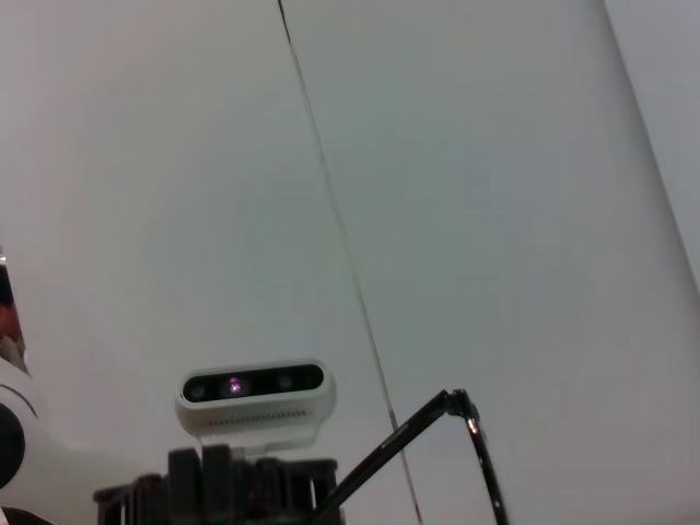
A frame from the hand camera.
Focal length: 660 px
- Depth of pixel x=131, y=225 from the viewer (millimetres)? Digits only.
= 828
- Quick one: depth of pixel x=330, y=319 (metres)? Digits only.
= 0.834
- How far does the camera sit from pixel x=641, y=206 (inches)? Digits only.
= 33.5
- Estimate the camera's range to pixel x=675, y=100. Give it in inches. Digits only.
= 30.2
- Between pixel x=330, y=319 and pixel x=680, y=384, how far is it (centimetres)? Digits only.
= 44.9
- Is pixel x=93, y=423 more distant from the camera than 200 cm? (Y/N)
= N
